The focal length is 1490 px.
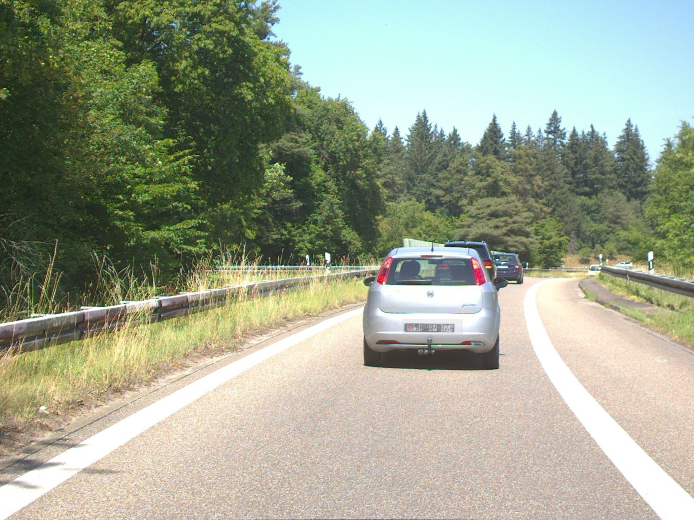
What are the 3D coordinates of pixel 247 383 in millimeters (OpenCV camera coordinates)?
(-1065, 1307, 15846)

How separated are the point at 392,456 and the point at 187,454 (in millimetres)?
1467

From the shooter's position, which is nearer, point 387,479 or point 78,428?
point 387,479

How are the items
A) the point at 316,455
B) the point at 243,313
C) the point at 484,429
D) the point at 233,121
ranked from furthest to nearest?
the point at 233,121 → the point at 243,313 → the point at 484,429 → the point at 316,455

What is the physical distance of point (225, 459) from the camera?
10344 mm

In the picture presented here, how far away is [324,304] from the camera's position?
30.9m

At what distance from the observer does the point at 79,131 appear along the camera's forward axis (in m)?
30.2

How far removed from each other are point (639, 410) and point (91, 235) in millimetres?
22083

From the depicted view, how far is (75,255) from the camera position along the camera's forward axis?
2935 cm

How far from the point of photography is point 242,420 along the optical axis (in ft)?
41.9

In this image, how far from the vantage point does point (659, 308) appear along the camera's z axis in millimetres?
33759

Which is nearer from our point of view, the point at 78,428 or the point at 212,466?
the point at 212,466

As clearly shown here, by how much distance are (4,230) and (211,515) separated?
25.0m

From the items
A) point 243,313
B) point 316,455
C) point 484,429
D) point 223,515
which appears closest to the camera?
point 223,515

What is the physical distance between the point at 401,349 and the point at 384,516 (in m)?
8.68

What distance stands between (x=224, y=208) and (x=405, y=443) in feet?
105

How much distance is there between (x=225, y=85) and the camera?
137ft

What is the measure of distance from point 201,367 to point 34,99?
13014 mm

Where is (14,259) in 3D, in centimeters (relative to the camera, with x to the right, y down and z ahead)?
(-643, 0, 2875)

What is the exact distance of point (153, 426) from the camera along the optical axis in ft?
39.6

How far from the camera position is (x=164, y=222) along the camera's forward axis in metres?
37.0

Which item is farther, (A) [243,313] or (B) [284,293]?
(B) [284,293]

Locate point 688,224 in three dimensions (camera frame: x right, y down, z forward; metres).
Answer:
(16.80, -1.74, 73.13)
